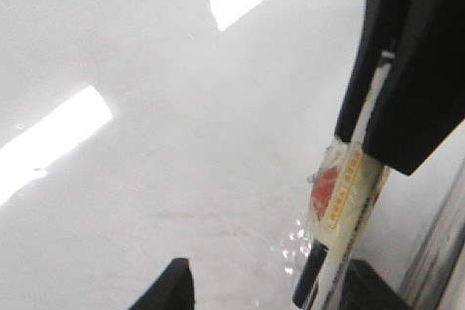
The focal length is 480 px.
To be level with the whiteboard at (150, 186), the gripper must still advance 13.9 cm.
The image puts the marker at (329, 264) at a depth of 17.9 cm.
